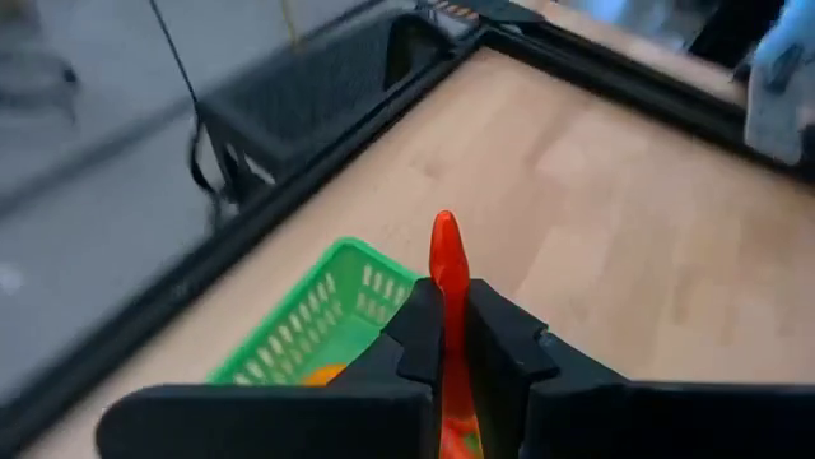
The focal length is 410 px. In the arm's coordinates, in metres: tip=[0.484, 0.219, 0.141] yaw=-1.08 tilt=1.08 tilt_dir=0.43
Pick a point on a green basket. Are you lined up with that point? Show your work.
Green basket: pixel (326, 320)
Going straight down, the gripper lands at: (448, 305)
Error right in the picture ≈ -0.047 m
Error up in the picture ≈ 0.059 m, after correcting for the viewing angle (in raw pixels, the point is below the landing spot)
Picture right, in the arm's axes = (cos(yaw), sin(yaw)) = (cos(-1.08), sin(-1.08)) = (0.471, -0.882)
Picture up, in the arm's axes = (-sin(yaw), cos(yaw)) = (0.882, 0.471)
Move = error right × picture right + error up × picture up = -0.047 × (0.471, -0.882) + 0.059 × (0.882, 0.471) = (0.030, 0.069) m
Goal = tip + move = (0.484, 0.219) + (0.030, 0.069) = (0.514, 0.288) m
Length of the move = √(0.030² + 0.069²) = 0.075 m
Lined up (within 0.02 m)? 0.075 ≥ 0.02, so no
